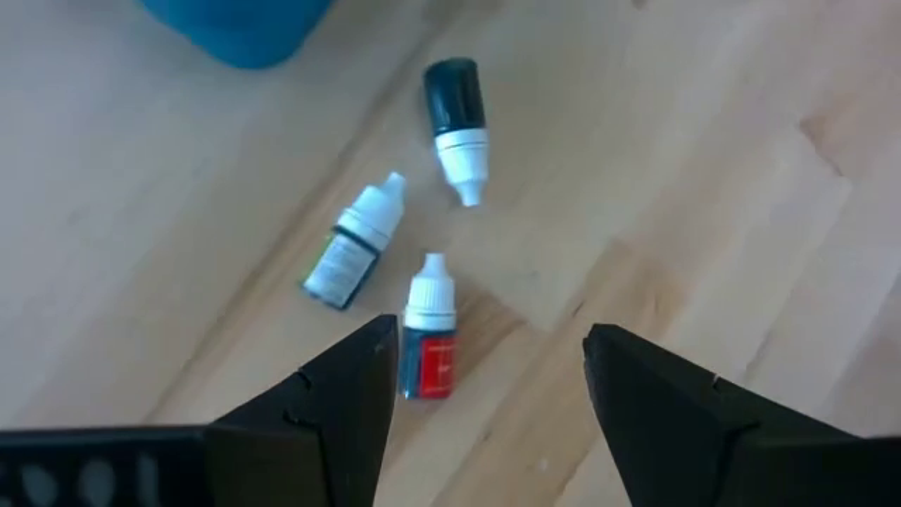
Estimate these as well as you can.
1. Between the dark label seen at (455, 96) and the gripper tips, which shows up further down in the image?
In the image, the gripper tips appear further down.
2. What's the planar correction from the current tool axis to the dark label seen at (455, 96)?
The end effector points straight at the dark label seen at (455, 96) after shifting 1.0 cm to the left and 5.4 cm up.
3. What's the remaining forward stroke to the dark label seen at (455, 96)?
In the pointing direction, the distance still to close between the jaws and the dark label seen at (455, 96) is 7.3 cm.
